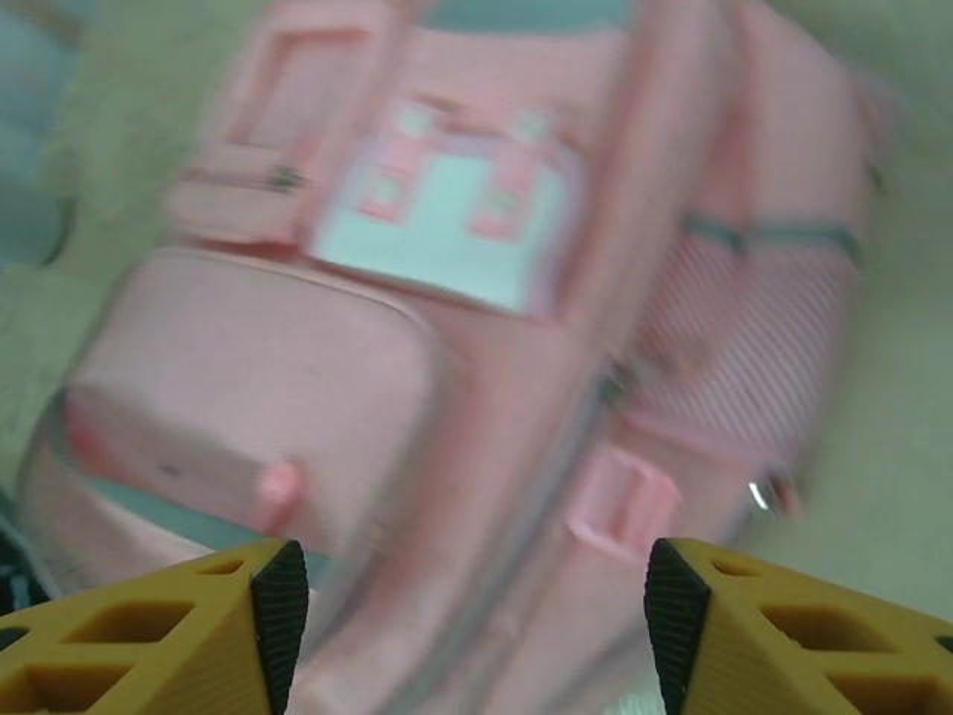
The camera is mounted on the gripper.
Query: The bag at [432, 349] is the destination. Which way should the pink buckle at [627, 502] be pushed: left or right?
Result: Left
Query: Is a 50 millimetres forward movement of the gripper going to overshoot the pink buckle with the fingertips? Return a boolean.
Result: False
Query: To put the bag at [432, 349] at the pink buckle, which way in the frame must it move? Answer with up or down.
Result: Down
